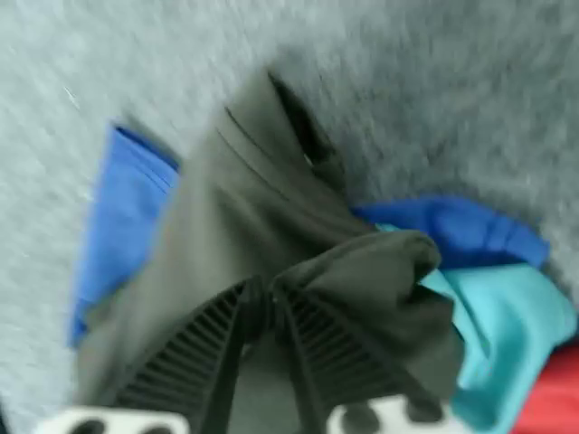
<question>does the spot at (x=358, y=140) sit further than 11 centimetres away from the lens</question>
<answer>Yes.</answer>
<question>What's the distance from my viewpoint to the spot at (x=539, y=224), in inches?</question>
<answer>Around 5.9 inches.</answer>
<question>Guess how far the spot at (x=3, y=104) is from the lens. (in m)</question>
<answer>Around 0.254 metres.</answer>
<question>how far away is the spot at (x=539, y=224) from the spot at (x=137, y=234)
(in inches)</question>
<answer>Around 7.3 inches.</answer>
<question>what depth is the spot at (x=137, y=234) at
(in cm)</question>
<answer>Around 21.9 centimetres.</answer>
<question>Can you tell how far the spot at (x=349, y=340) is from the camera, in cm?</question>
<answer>Around 9.9 centimetres.</answer>
